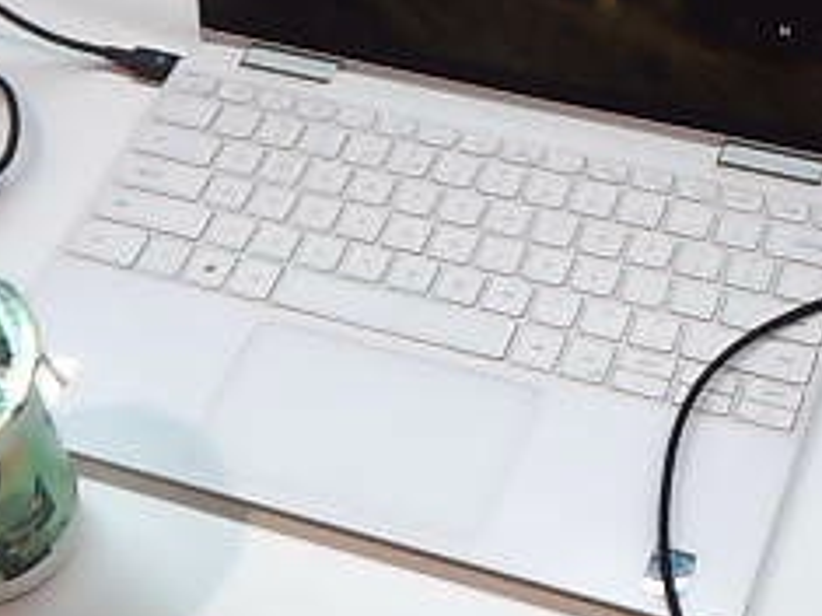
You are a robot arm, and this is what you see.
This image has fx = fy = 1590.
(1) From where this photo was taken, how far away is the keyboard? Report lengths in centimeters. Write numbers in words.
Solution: sixty centimetres
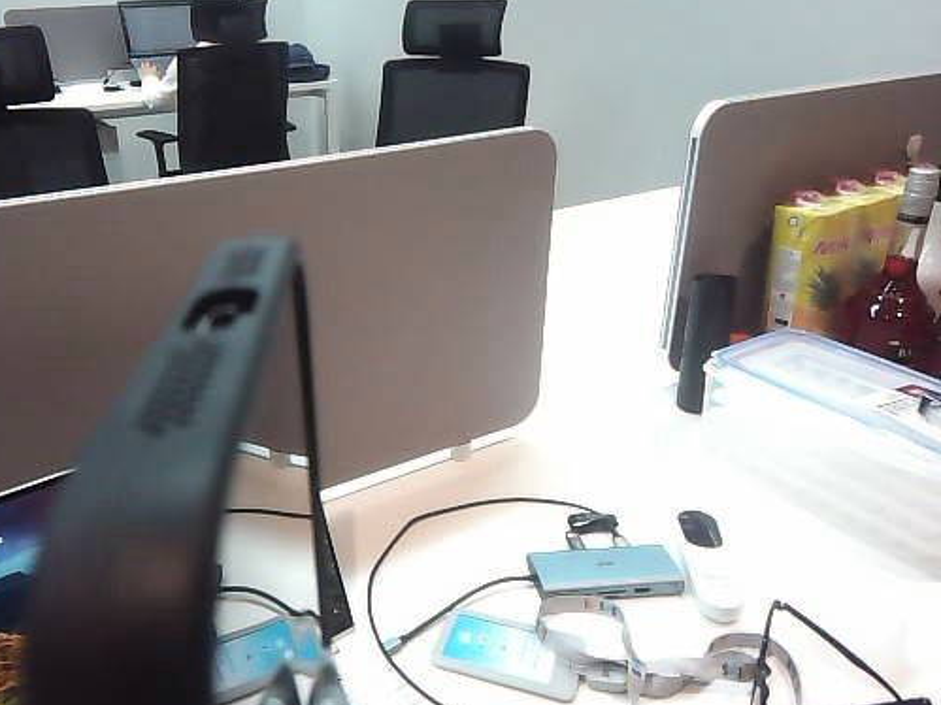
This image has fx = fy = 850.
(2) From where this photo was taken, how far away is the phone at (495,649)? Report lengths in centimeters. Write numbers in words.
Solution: sixty-seven centimetres
